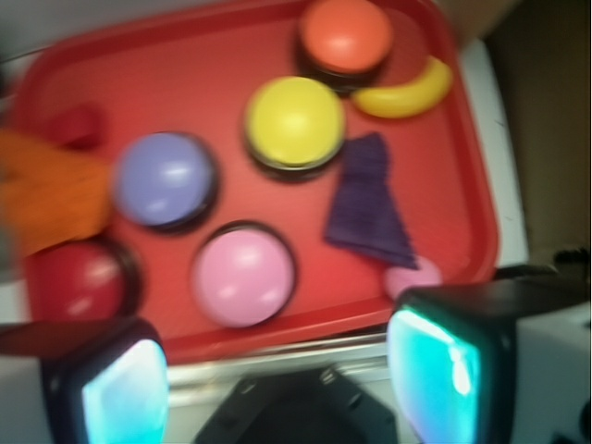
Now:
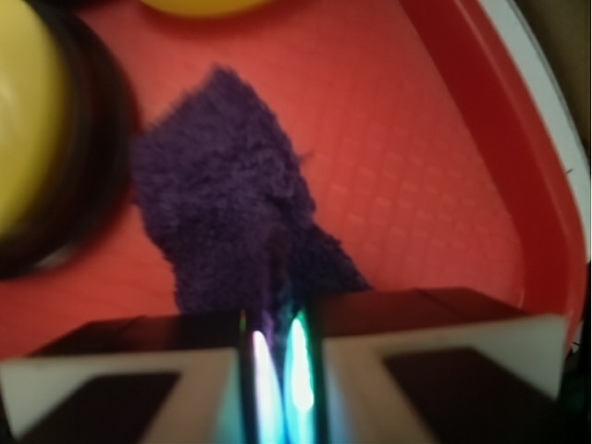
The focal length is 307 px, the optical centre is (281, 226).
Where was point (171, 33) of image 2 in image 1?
[358, 110]
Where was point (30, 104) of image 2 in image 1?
[329, 128]
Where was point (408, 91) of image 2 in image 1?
[441, 157]
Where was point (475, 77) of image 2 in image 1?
[468, 158]
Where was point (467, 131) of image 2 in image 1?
[461, 179]
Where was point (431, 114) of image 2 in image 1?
[448, 168]
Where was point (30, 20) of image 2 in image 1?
[334, 102]
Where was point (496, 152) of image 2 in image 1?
[470, 190]
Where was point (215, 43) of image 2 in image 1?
[373, 119]
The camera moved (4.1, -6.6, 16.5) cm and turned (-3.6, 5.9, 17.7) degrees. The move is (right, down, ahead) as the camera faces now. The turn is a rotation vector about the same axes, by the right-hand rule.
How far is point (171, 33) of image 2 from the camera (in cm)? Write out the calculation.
Match in image 1: (358, 110)
Lens distortion: too large to triangulate
Depth by eye ≈ 9.8 cm
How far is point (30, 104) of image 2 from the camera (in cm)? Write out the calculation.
Match in image 1: (329, 128)
Lens distortion: too large to triangulate
Depth by eye ≈ 6.1 cm
